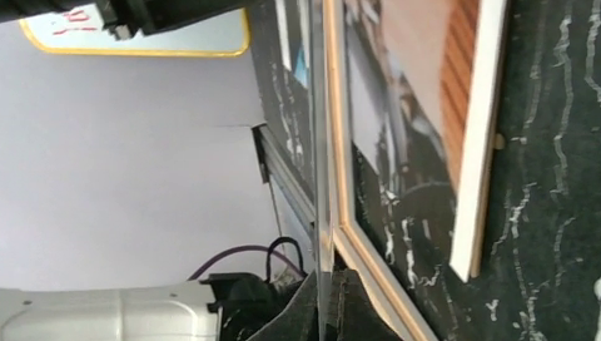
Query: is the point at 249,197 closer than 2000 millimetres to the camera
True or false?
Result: True.
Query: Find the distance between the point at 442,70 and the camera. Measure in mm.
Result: 253 millimetres.
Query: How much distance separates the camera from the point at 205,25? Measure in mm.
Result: 577 millimetres.
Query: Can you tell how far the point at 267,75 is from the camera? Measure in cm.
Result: 65 centimetres.
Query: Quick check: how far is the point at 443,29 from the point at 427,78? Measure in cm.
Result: 3 centimetres.
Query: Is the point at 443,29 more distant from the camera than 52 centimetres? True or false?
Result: False.
